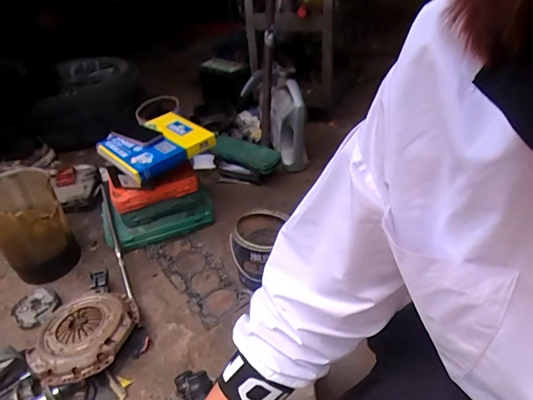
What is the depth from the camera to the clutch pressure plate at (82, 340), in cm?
82.1
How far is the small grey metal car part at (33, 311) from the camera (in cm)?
95.0
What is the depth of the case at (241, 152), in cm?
136.0
